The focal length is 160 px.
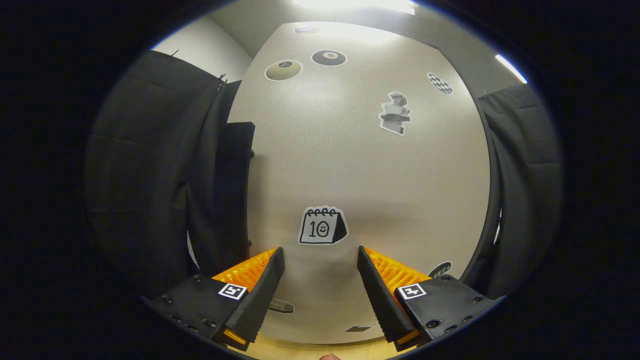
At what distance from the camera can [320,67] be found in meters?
0.142

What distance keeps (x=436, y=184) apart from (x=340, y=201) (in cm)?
10.4

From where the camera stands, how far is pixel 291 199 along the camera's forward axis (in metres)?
0.137

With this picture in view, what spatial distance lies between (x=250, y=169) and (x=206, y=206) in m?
0.068

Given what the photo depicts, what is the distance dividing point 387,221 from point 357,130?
100 mm

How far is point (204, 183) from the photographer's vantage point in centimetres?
13.5

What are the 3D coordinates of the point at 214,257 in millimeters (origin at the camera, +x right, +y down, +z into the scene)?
(-118, 92, 129)

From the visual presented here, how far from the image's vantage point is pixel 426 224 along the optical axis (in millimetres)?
134

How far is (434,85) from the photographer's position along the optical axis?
0.138 m

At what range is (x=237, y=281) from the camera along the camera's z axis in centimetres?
7.4

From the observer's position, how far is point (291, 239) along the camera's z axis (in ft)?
0.447

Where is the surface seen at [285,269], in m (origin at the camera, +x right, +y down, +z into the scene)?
(-0.036, 0.097, 0.136)

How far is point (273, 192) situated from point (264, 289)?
0.092 meters

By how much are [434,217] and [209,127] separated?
271 mm

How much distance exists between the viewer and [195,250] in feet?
0.420

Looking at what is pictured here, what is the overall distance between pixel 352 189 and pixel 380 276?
84mm

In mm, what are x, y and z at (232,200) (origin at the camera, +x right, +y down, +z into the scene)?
(-75, 16, 119)

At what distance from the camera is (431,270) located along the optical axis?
130 millimetres
